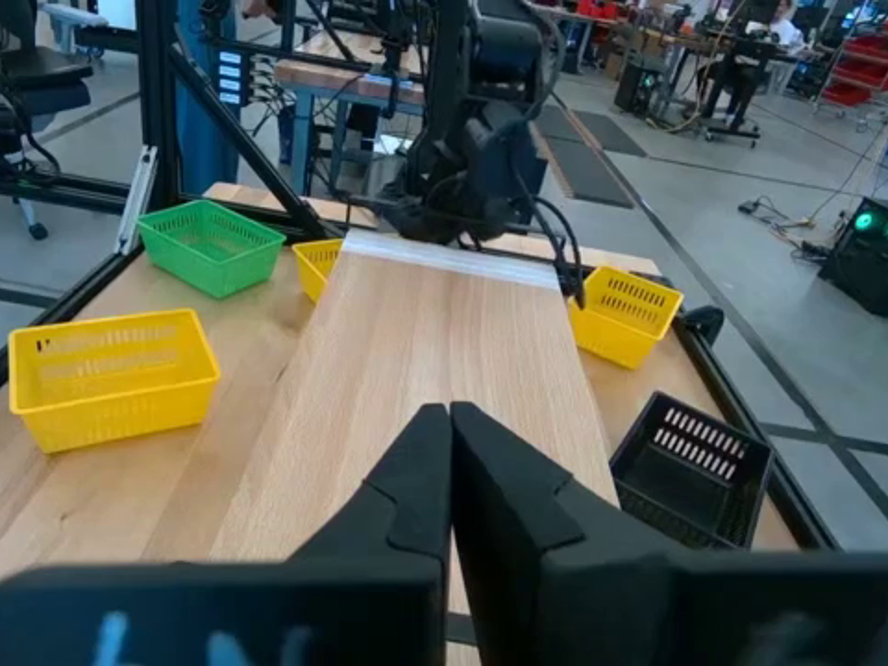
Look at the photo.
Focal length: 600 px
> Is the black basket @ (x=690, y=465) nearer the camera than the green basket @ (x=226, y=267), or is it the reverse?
black basket
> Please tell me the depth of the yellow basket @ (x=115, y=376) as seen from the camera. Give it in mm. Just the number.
557
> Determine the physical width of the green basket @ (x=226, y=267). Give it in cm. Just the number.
17.3
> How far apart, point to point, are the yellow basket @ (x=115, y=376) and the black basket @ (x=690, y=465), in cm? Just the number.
55.9
